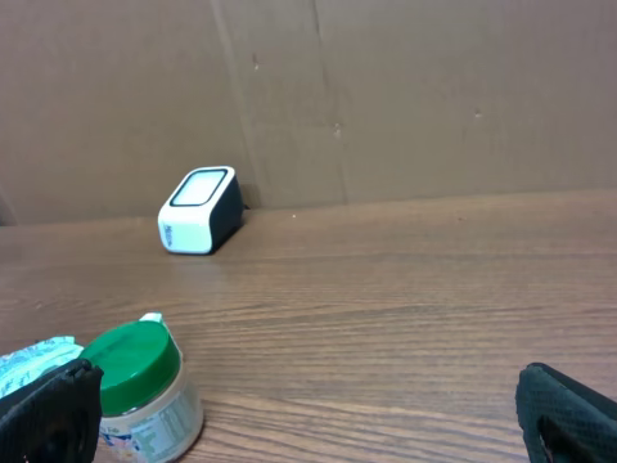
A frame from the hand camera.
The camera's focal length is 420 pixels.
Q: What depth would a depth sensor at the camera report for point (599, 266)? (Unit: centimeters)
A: Approx. 39.3 cm.
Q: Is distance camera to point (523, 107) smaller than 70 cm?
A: Yes.
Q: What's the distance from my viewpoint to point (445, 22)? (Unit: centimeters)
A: Approx. 49.5 cm.
